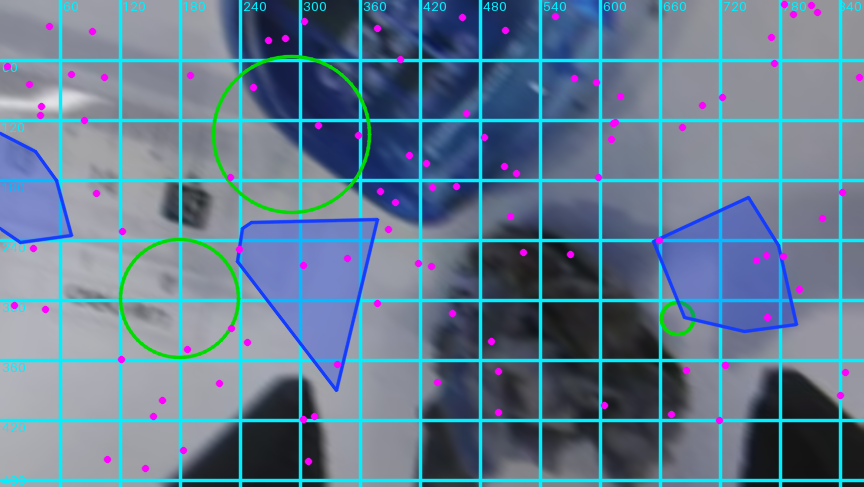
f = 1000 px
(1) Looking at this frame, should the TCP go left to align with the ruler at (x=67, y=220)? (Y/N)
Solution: Y.
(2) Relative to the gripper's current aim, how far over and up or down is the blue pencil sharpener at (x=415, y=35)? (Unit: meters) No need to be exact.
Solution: Left by 0.01 m / up by 0.04 m.
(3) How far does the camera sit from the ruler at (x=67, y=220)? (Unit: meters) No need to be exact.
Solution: ~0.13 m.
